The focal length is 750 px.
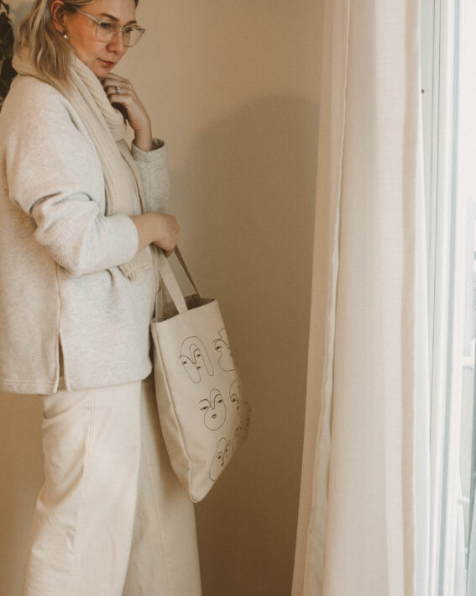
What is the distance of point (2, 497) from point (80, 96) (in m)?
1.06

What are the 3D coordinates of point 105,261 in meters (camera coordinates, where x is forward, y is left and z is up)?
(1.39, 0.24, 0.07)

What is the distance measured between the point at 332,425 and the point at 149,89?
1064mm

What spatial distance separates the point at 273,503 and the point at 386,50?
123 centimetres

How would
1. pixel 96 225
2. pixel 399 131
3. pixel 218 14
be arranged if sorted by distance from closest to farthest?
1. pixel 399 131
2. pixel 96 225
3. pixel 218 14

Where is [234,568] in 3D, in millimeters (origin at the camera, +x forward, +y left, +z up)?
(1974, 9, -719)

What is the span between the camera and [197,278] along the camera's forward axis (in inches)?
77.5

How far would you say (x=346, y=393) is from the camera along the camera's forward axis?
1219mm

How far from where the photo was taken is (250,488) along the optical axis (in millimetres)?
1978

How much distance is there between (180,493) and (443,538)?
0.60 metres

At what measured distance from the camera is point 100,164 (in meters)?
1.47

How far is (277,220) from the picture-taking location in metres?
1.96

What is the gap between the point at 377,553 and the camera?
126 cm

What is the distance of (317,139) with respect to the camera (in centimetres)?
196

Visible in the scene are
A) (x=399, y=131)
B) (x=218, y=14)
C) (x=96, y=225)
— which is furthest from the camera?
(x=218, y=14)

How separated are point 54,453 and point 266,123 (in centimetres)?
99

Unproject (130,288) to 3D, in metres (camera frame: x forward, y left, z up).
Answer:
(1.50, 0.21, 0.02)

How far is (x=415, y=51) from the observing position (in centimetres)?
112

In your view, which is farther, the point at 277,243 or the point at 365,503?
the point at 277,243

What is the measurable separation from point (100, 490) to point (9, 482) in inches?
23.6

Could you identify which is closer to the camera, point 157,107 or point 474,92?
point 474,92

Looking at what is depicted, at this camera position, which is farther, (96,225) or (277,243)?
(277,243)

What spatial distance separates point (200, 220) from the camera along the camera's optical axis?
6.41 feet
